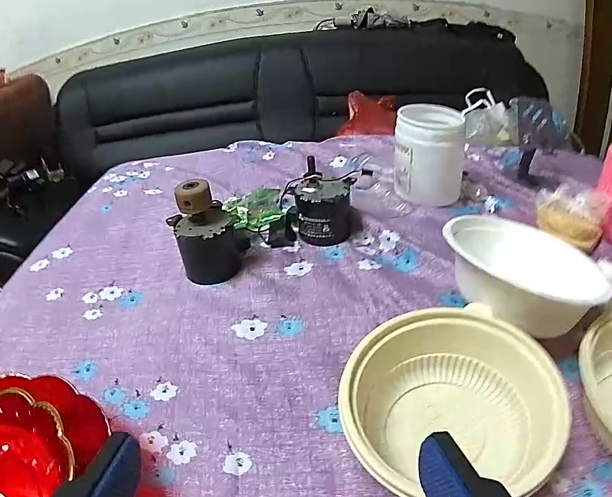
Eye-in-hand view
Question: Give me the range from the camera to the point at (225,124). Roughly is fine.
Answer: 1.4 metres

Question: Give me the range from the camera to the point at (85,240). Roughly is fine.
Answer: 0.5 metres

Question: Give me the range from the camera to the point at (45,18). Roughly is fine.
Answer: 1.4 metres

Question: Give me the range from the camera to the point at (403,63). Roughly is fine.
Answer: 1.4 metres

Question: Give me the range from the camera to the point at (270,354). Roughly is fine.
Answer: 0.3 metres

